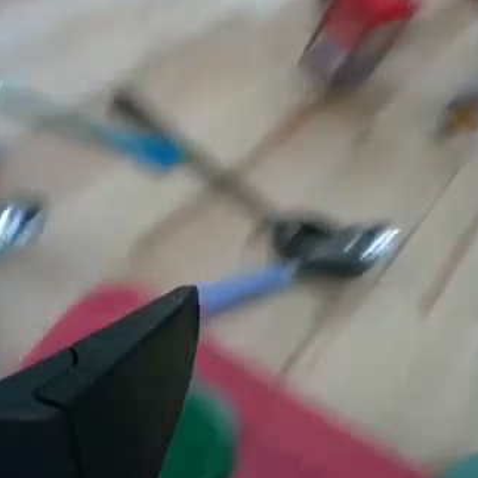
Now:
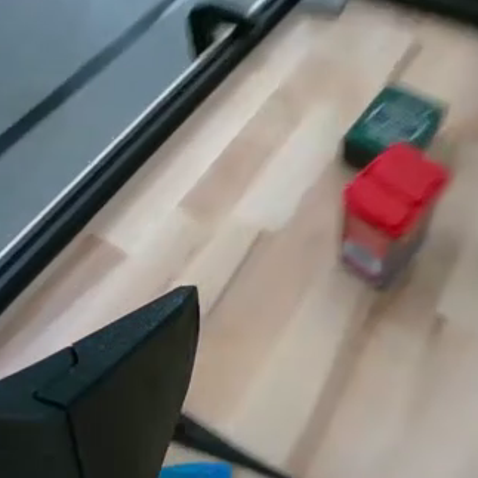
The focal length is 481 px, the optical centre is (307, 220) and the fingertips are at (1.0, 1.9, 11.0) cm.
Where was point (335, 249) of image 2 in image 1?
[302, 50]
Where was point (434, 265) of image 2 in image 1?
[373, 95]
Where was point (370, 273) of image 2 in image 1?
[328, 69]
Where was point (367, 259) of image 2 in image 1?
[332, 55]
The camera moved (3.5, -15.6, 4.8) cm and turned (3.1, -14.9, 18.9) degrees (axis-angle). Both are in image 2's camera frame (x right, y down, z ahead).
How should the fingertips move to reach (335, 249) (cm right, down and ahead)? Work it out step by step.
In image 1: (302, 50)
Lens distortion: small
Without the rotation = (302, 50) rotated by (-3.1, 14.9, -18.9) degrees = (375, 66)
Disparity in y = 66 - 249 = -183 px
Pixels from centre = 66 - 220 = -154 px
Depth = (focal length * move down - pixels from centre * move ahead) / disparity = (481 * (-15.6) - (-154) * 4.8) / (-183) = (-7503.6 - (-739.2)) / (-183) = -6764.4 / (-183) = 37.0 cm
Right of the camera = (x - centre x) * depth / focal length = (335 - 307) * 37.0 / 481 = 2.2 cm
Down from the camera = (y - centre y) * depth / focal length = (249 - 220) * 37.0 / 481 = 2.2 cm
From the fingertips = (right, down, depth) - fingertips = (2.2, 2.2, 37.0) - (1.0, 1.9, 11.0) = (1.2, 0.3, 26.0) cm
Between the fingers? no
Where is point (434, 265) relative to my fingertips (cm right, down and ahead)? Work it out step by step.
In image 1: (373, 95)
Lens distortion: small
Without the rotation = (373, 95) rotated by (-3.1, 14.9, -18.9) degrees = (460, 79)
Disparity in y = 79 - 265 = -186 px
Pixels from centre = 79 - 220 = -141 px
Depth = (focal length * move down - pixels from centre * move ahead) / disparity = (481 * (-15.6) - (-141) * 4.8) / (-186) = (-7503.6 - (-676.8)) / (-186) = -6826.8 / (-186) = 36.7 cm
Right of the camera = (x - centre x) * depth / focal length = (434 - 307) * 36.7 / 481 = 9.7 cm
Down from the camera = (y - centre y) * depth / focal length = (265 - 220) * 36.7 / 481 = 3.4 cm
From the fingertips = (right, down, depth) - fingertips = (9.7, 3.4, 36.7) - (1.0, 1.9, 11.0) = (8.7, 1.5, 25.7) cm
Between the fingers? no
